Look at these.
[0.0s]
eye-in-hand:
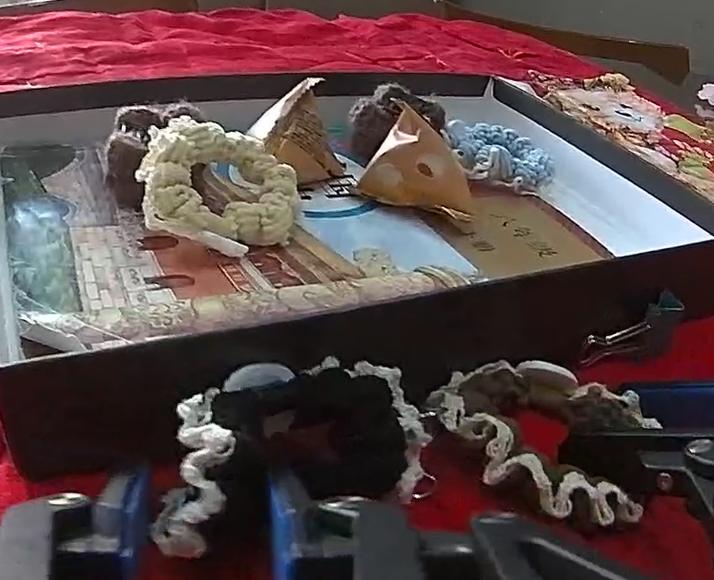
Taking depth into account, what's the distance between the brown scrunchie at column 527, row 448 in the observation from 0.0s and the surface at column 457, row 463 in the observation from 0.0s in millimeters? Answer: I'd say 21mm.
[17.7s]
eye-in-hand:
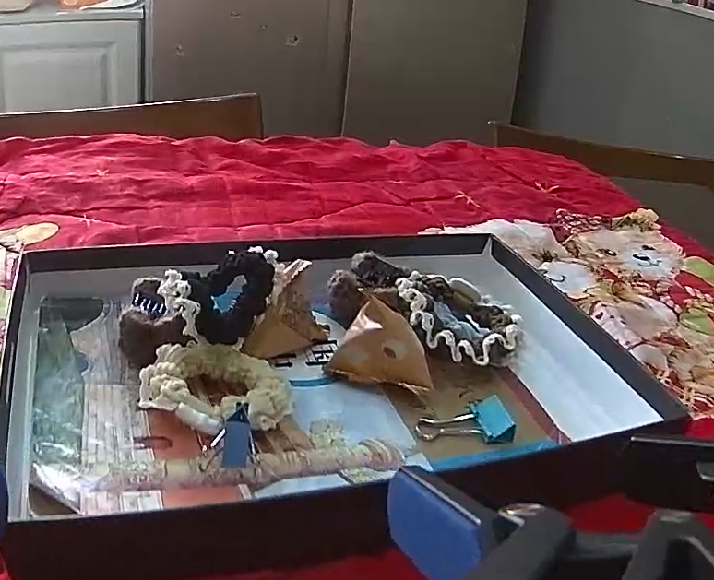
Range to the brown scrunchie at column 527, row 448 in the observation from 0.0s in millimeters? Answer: 193mm from the camera.
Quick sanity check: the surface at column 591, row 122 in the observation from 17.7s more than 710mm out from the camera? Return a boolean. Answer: true
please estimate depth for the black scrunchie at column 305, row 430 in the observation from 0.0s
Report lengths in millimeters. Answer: Maybe 169mm.
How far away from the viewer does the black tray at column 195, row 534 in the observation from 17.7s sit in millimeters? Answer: Close to 228mm.
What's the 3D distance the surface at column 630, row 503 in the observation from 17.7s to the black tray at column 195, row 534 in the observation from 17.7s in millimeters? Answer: 216mm or so.
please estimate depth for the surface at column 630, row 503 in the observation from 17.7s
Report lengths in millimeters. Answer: Looks like 315mm.
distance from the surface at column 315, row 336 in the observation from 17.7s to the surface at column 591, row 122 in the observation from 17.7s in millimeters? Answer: I'd say 1357mm.
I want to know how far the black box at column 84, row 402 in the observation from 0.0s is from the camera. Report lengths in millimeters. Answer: Close to 155mm.
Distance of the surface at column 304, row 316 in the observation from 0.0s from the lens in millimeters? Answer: It's roughly 175mm from the lens.
